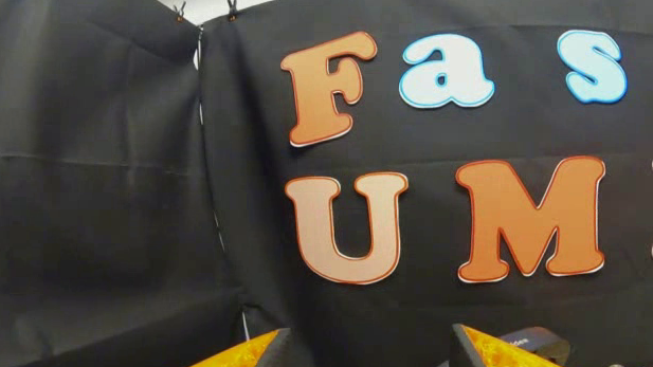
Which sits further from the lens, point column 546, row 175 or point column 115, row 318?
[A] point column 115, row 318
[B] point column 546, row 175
B
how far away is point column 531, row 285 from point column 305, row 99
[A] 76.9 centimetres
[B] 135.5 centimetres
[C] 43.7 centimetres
A
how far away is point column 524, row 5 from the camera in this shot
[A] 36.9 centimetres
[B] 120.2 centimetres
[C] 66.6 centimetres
C
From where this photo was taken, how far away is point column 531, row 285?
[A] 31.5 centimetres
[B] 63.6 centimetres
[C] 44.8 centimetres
B
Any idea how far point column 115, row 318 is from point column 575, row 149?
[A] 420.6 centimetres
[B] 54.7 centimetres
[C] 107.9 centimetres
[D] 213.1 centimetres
C
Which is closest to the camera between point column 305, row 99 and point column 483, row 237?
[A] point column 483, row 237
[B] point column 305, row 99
A
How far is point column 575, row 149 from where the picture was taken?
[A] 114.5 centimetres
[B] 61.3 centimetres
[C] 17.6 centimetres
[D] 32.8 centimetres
B
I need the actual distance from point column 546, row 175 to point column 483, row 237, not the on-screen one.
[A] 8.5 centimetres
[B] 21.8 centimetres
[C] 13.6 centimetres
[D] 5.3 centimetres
B
